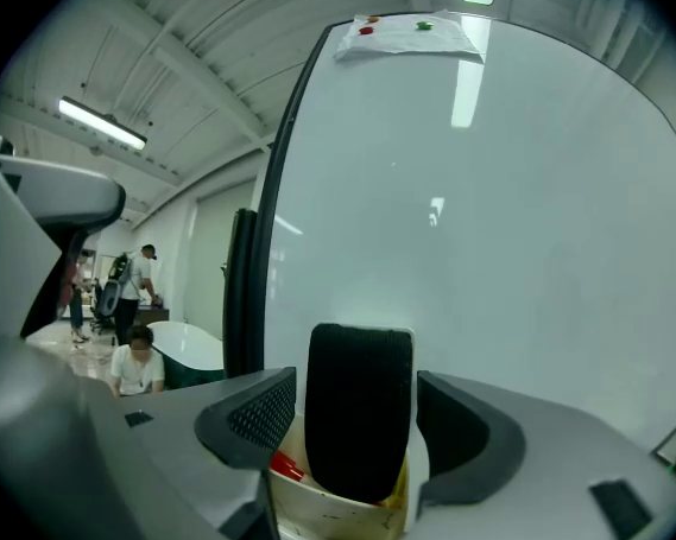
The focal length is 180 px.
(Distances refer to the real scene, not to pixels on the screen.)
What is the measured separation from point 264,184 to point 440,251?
0.162 metres

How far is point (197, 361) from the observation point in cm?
117.9

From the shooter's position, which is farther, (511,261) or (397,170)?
(397,170)

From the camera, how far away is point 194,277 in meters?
2.328

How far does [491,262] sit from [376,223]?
77 millimetres

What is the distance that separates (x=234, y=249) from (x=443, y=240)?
6.40 inches

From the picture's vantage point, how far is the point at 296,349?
12.4 cm

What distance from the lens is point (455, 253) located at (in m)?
0.095

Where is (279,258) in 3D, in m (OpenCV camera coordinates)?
(-0.046, -0.010, 0.140)

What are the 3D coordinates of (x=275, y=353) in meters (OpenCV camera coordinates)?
(-0.051, 0.065, 0.131)

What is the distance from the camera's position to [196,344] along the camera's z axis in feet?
4.665

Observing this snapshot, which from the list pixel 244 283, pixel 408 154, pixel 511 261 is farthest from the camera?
pixel 244 283

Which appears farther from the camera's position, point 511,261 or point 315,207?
point 315,207

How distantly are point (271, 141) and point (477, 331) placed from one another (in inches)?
91.94

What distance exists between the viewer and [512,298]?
0.078m

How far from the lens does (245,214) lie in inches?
5.99

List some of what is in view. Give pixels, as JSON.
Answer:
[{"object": "black eraser", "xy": [359, 412]}]

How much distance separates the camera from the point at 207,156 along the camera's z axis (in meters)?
1.959
